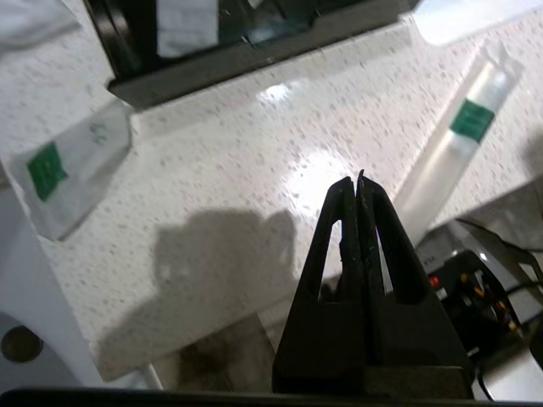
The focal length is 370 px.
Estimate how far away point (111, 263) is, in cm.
25.6
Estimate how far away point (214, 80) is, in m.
0.260
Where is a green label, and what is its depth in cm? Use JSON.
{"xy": [473, 119], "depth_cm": 29.3}
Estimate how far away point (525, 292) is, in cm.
92.8
